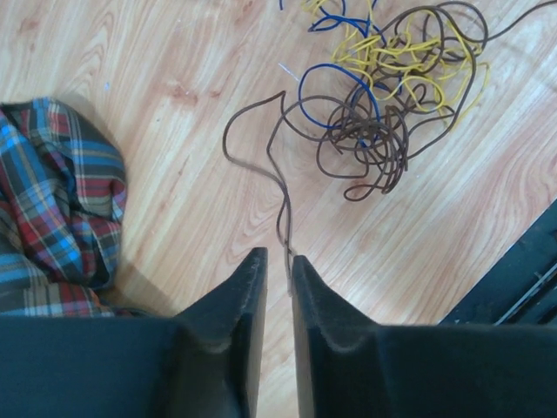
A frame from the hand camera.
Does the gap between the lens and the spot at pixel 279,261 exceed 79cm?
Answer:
nope
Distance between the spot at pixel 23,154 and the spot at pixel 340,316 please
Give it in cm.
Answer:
It's about 34.8cm.
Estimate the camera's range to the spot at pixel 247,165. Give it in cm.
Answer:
Approximately 32.0cm.
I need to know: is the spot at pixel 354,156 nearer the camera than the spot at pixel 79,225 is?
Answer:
yep
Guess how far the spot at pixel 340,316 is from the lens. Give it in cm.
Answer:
The camera is 8.3cm from the spot at pixel 340,316.
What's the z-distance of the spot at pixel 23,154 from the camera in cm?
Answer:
32.7cm, roughly.
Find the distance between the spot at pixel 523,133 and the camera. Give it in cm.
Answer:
It's about 25.6cm away.
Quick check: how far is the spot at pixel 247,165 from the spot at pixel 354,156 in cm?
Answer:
They're about 9.0cm apart.
